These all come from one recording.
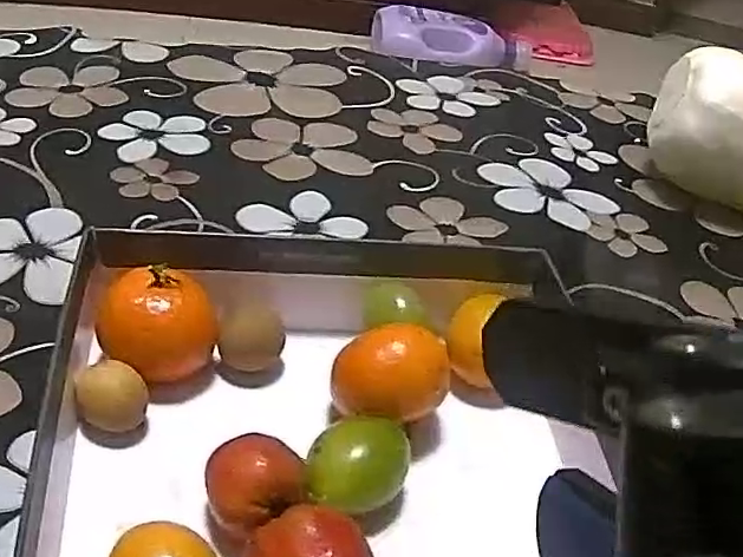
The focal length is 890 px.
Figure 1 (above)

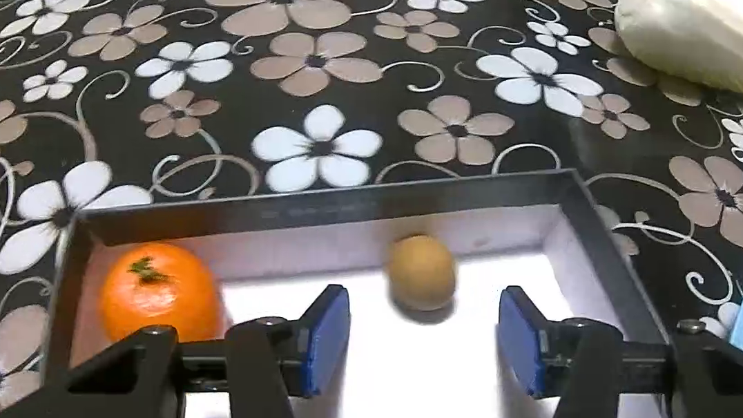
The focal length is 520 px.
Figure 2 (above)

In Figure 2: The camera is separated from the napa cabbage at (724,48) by 11.6 inches.
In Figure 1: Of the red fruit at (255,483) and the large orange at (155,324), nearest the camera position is the red fruit.
